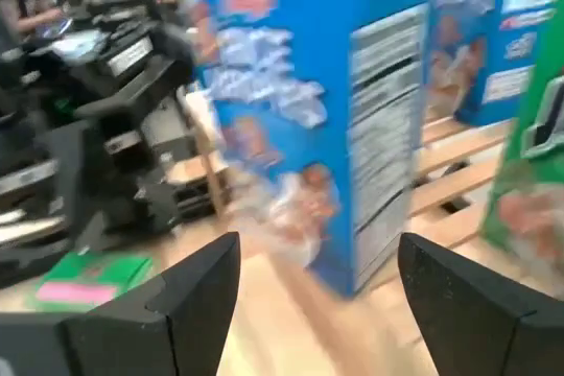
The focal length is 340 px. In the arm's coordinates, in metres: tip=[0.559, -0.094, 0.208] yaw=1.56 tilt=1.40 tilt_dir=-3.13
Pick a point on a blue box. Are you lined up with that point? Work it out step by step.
Blue box: pixel (345, 136)
Going straight down, the gripper lands at: (332, 329)
Error right in the picture ≈ 0.009 m
Error up in the picture ≈ 0.000 m
Picture right, in the arm's axes = (cos(yaw), sin(yaw)) = (cos(1.56), sin(1.56)) = (0.011, 1.000)
Picture up, in the arm's axes = (-sin(yaw), cos(yaw)) = (-1.000, 0.011)
Move = error right × picture right + error up × picture up = 0.009 × (0.011, 1.000) + 0.000 × (-1.000, 0.011) = (0.000, 0.009) m
New position = tip + move = (0.559, -0.094) + (0.000, 0.009) = (0.559, -0.085) m
Distance to move = √(0.000² + 0.009²) = 0.009 m
Lined up (within 0.02 m)? 0.009 < 0.02, so yes
